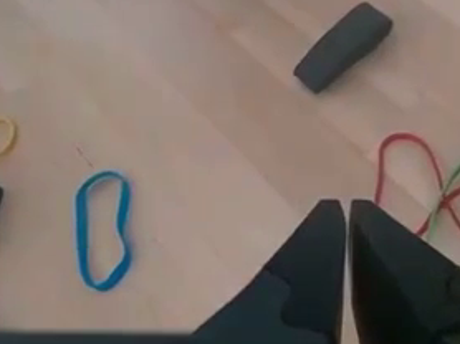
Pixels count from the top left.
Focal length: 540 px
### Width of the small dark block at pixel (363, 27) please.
Around 23 mm, I'd say.

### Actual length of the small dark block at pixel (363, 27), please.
Somewhere around 60 mm.

